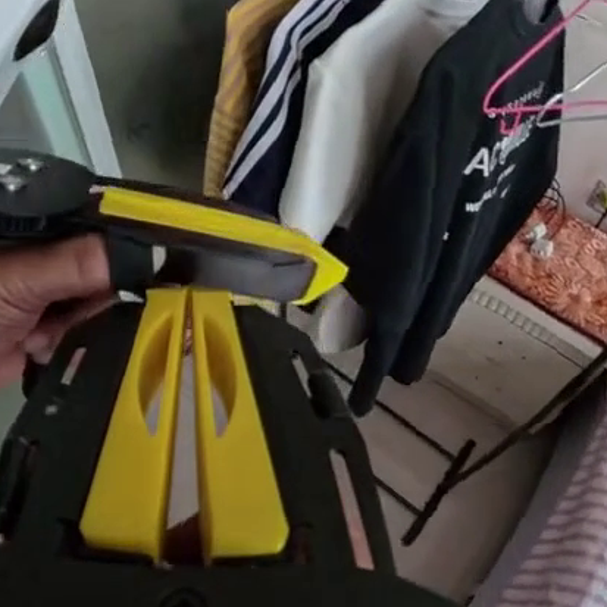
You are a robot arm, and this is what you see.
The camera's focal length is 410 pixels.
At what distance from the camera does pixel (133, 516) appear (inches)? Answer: Around 2.3 in
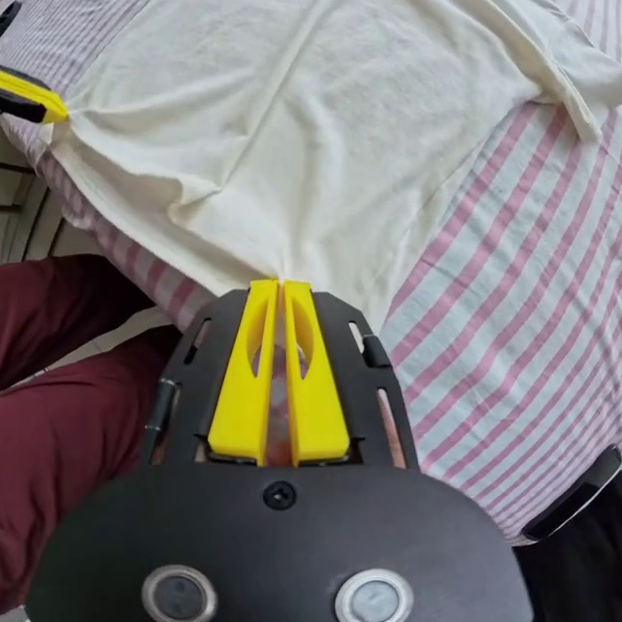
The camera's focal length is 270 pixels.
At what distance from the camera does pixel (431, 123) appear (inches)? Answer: Around 6.7 in
